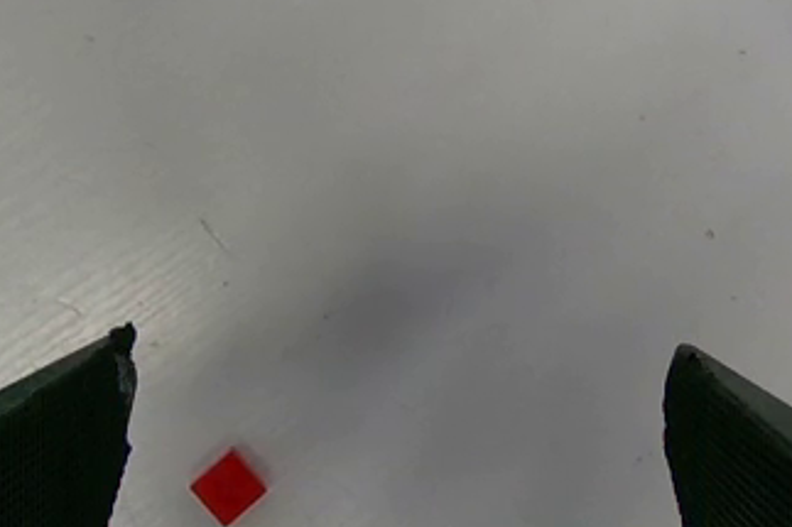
The axial distance from the jaws to the small red lego at pixel (x=226, y=486) is 0.042m.
Measured sideways from the fingers, the position of the small red lego at pixel (x=226, y=486) is 0.055m to the left.
